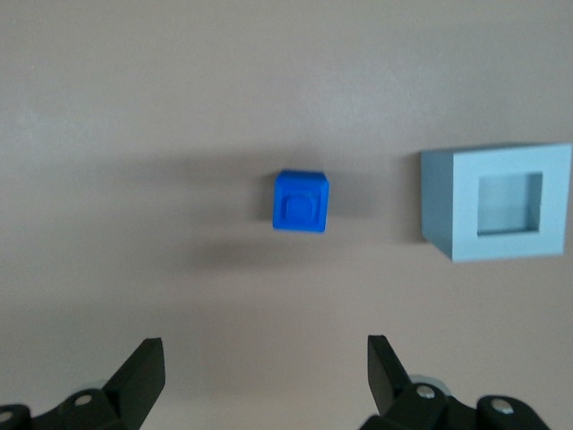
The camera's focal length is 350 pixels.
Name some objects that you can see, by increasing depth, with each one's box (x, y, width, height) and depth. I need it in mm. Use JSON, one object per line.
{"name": "light blue box", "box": [421, 143, 152, 119], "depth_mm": 279}
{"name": "blue cube", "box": [273, 170, 56, 63], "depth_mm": 285}

